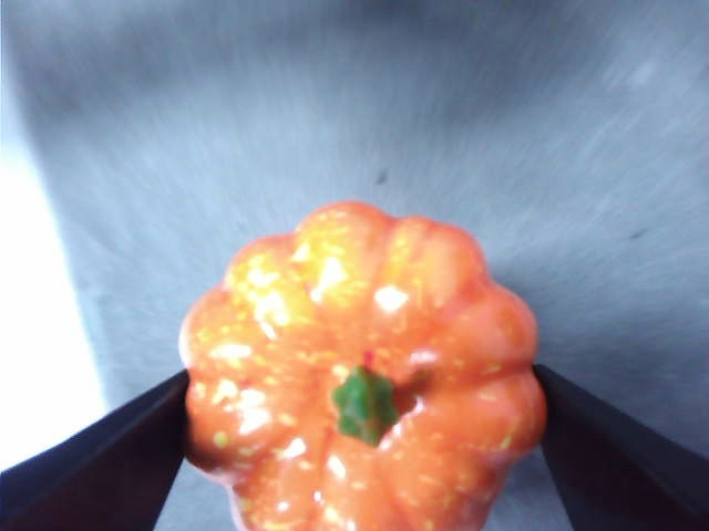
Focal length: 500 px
[request] How far into the scene is the point at x=638, y=30, counting from the camera? [mm] Answer in a sentence.
[reply] The scene depth at the point at x=638, y=30 is 246 millimetres.
[request] Depth to the point at x=2, y=204, please. [mm] Answer in a sentence.
[reply] In camera coordinates, the point at x=2, y=204 has a depth of 247 millimetres.
[request] Tell me how far it is between the point at x=429, y=145 and the point at x=68, y=300. [mm] Answer in a sentence.
[reply] A straight line from the point at x=429, y=145 to the point at x=68, y=300 would be 188 millimetres long.
[request] What is the depth value of the point at x=68, y=300? [mm] Answer in a sentence.
[reply] From the lens, the point at x=68, y=300 is about 239 millimetres away.
[request] what is distance of the point at x=101, y=445 to the camera
[mm] Answer in a sentence.
[reply] From the look of it, the point at x=101, y=445 is 86 millimetres from the camera.
[request] Guess how far the point at x=350, y=73 is from the lens. [mm] Answer in a sentence.
[reply] The image puts the point at x=350, y=73 at a depth of 251 millimetres.
